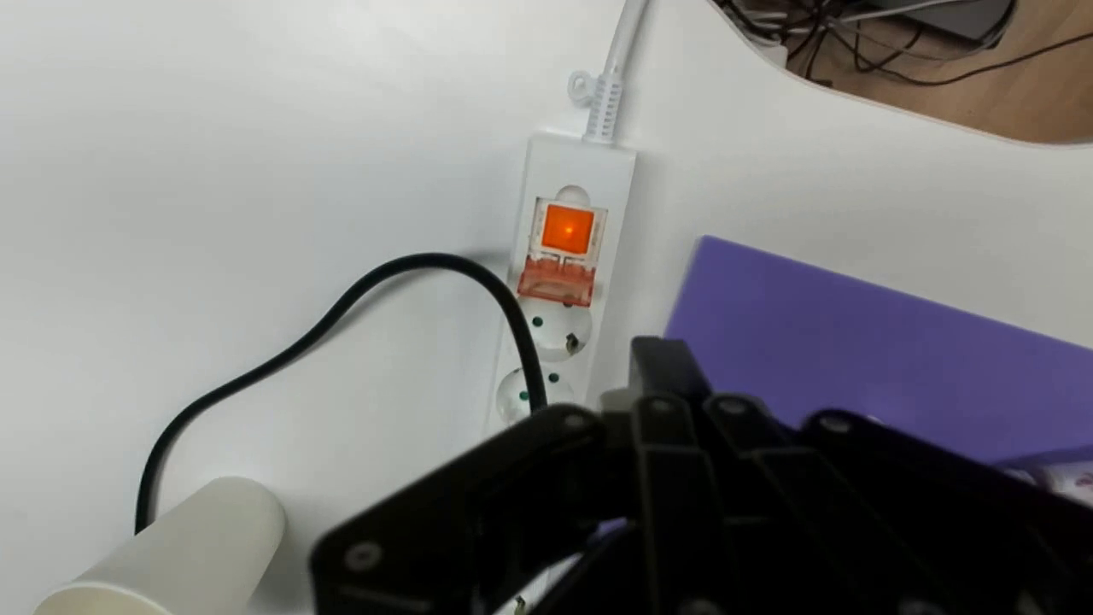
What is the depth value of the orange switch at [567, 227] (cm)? 29.0 cm
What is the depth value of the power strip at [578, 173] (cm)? 28.0 cm
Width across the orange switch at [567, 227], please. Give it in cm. 2.3 cm
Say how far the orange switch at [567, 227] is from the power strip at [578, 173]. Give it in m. 0.025 m
